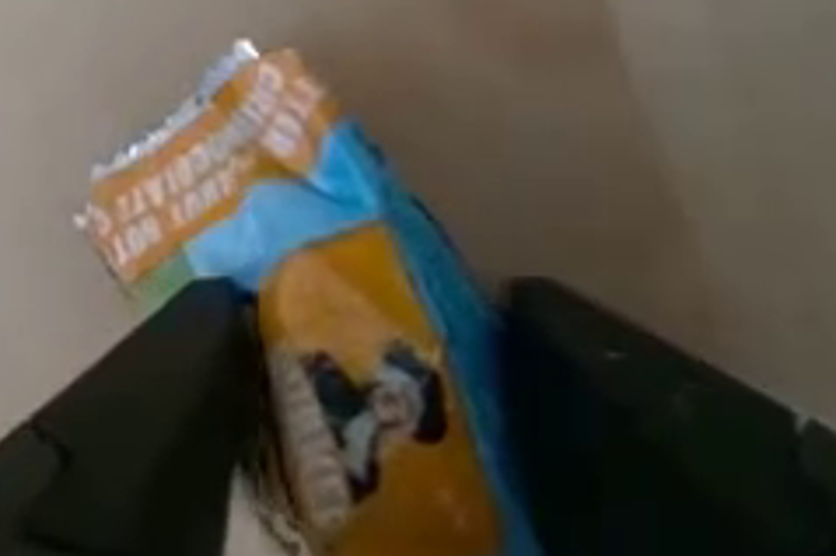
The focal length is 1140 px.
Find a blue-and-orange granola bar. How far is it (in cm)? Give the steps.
Location: (344, 365)
Edges: (256, 497), (491, 351)
Size in pixels = sqrt((491 - 256)**2 + (497 - 351)**2) = 277 px
Actual size ~ 2.3 cm
Distance = focal length * actual size / size in pixels = 1140 * 2.3 / 277 = 9.5 cm
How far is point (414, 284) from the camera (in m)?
0.09
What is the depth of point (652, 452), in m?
0.07
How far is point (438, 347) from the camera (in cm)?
8.9
